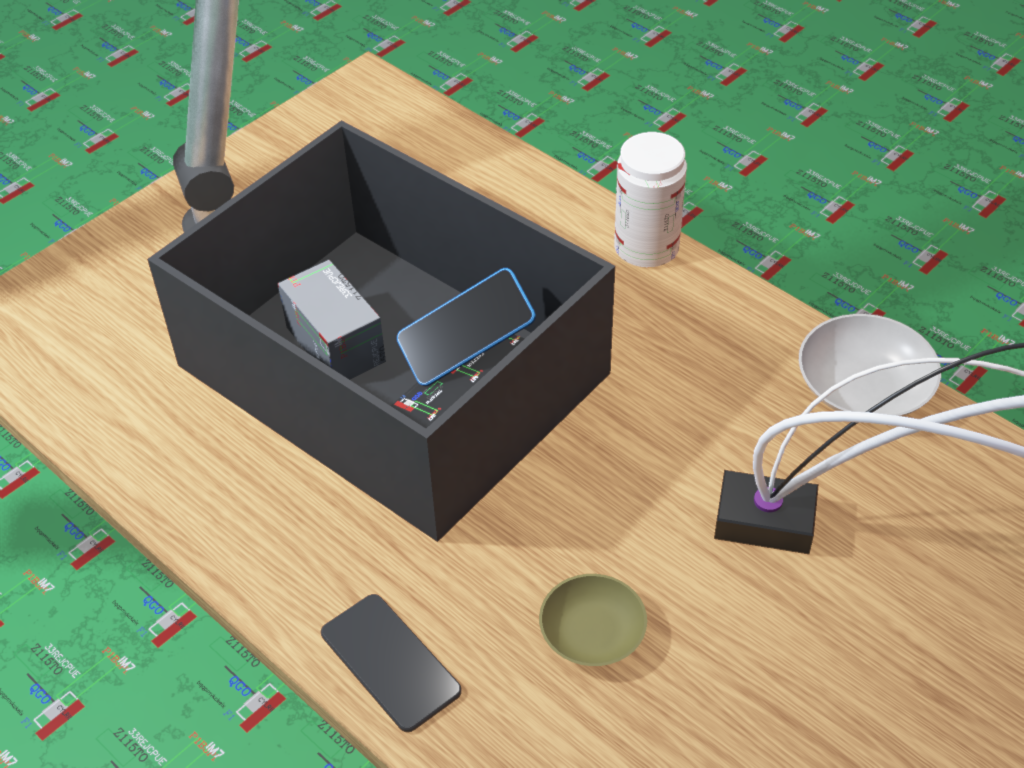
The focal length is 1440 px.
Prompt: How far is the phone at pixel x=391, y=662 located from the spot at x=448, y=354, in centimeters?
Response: about 35 centimeters

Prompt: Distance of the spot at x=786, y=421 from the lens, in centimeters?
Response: about 133 centimeters

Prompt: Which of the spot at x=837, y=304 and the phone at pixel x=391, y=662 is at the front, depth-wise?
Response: the phone at pixel x=391, y=662

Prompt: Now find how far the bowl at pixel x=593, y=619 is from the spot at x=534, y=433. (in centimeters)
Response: about 23 centimeters

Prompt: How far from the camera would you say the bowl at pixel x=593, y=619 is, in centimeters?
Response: about 143 centimeters

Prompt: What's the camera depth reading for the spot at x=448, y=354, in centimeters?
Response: about 157 centimeters

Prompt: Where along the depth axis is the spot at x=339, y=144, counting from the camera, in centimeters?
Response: about 170 centimeters

